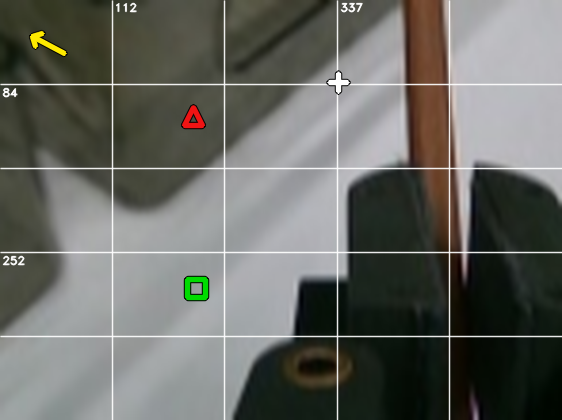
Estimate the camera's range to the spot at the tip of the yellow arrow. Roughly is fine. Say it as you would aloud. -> Two hundred nineteen millimetres.
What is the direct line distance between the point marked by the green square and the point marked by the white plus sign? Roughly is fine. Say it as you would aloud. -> Ninety-eight millimetres.
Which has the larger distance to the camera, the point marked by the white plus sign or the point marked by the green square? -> The point marked by the white plus sign.
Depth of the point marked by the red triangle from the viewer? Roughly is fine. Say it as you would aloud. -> Two hundred thirty-eight millimetres.
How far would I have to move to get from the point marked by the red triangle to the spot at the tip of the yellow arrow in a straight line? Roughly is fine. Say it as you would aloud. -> Forty-seven millimetres.
